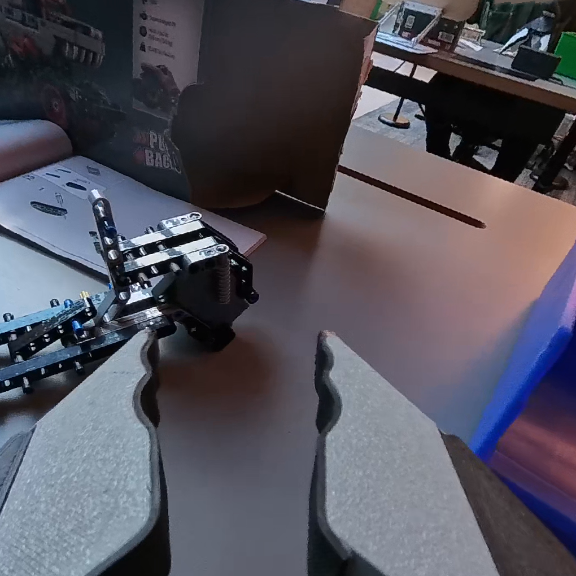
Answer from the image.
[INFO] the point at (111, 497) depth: 0.069 metres.
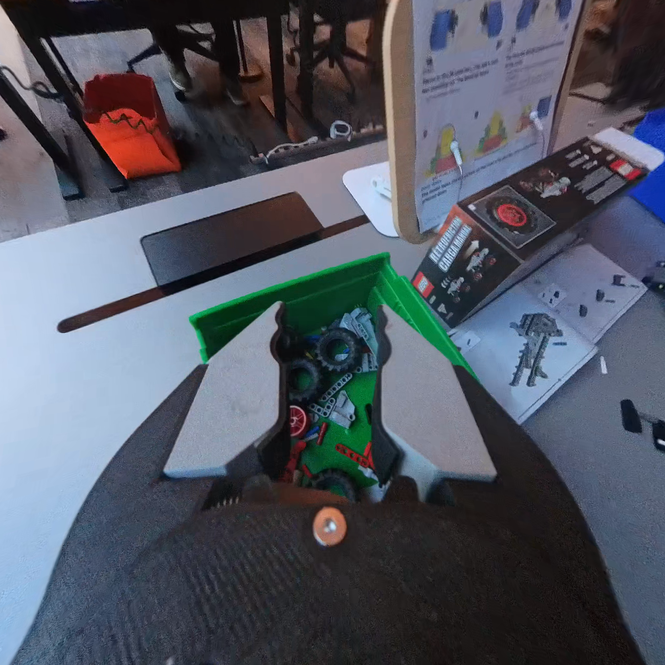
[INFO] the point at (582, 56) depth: 2.584 metres.
